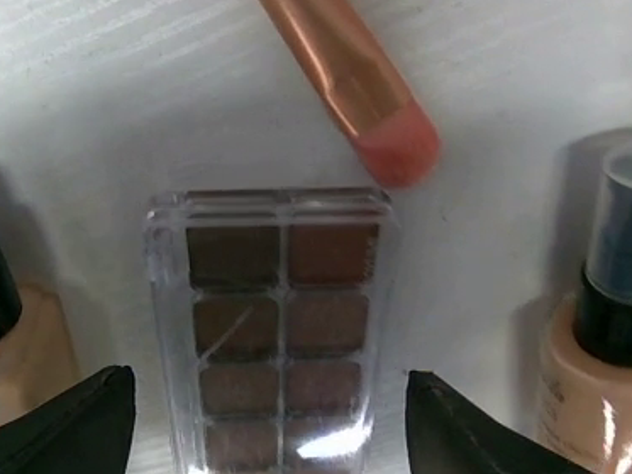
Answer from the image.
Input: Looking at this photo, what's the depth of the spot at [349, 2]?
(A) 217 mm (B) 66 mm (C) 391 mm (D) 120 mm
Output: D
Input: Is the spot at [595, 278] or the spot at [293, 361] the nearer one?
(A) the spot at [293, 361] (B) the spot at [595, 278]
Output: B
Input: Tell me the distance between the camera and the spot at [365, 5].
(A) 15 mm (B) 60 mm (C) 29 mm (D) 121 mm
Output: D
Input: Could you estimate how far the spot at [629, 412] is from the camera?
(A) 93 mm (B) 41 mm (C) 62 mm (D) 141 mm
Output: D
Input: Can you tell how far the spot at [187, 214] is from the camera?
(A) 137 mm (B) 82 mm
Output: A
